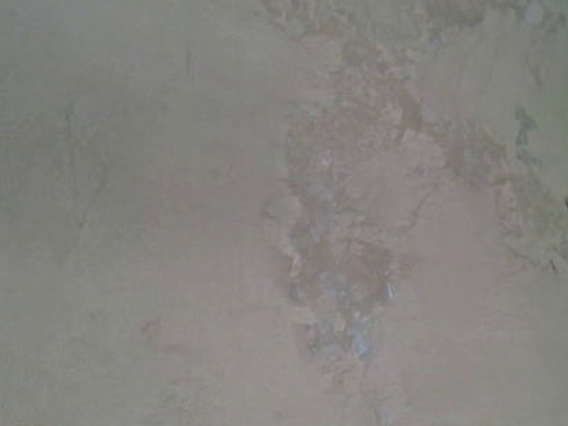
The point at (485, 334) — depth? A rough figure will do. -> about 372 mm
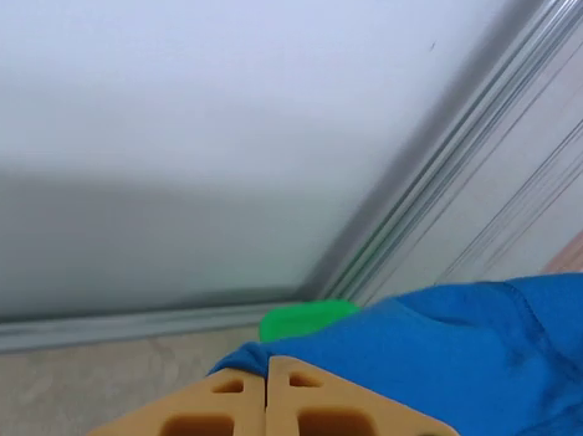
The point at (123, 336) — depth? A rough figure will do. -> about 695 mm
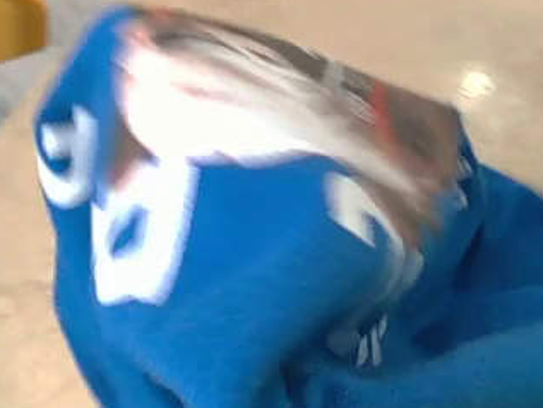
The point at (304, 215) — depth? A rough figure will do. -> about 92 mm
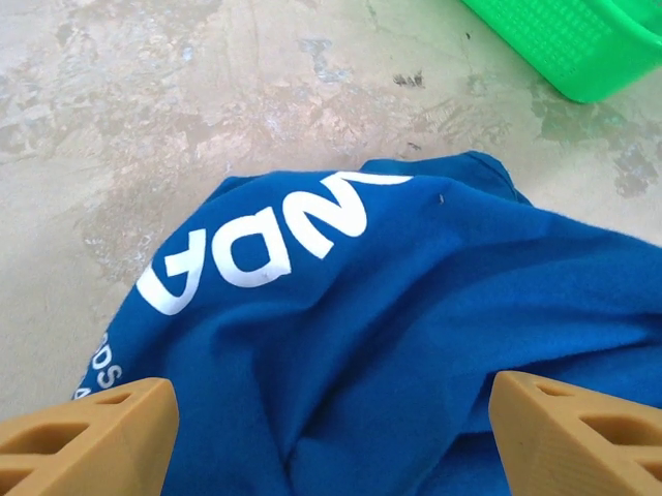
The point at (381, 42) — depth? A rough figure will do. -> about 384 mm
